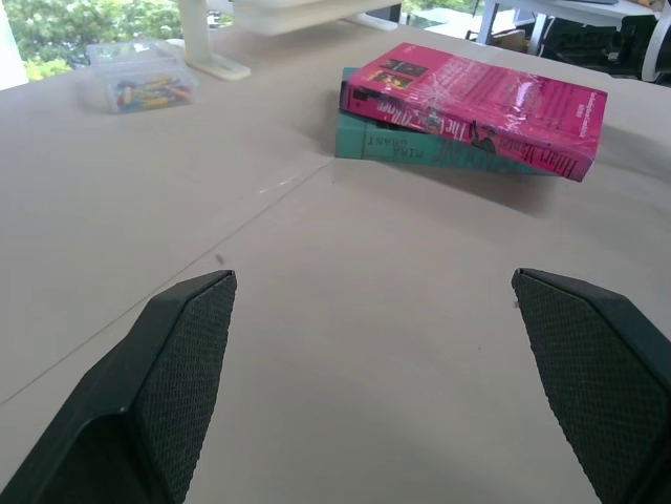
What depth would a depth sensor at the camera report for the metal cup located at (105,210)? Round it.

I don't see the metal cup anywhere in the frame.

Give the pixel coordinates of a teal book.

(419,147)

